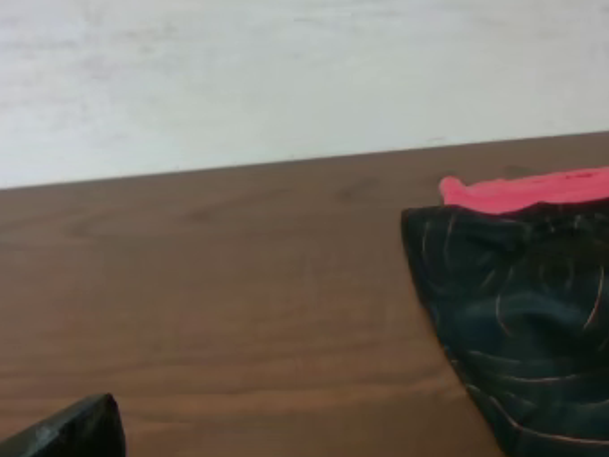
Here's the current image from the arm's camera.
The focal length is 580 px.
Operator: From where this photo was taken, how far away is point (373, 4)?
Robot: roughly 54.5 centimeters
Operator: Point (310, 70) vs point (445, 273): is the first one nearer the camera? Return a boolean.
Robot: false
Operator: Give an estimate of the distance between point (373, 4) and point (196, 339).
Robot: roughly 34.9 centimeters
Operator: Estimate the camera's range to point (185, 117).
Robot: roughly 60.6 centimeters
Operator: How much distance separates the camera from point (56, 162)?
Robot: roughly 63.8 centimeters
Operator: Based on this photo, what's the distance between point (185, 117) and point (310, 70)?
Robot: roughly 13.4 centimeters
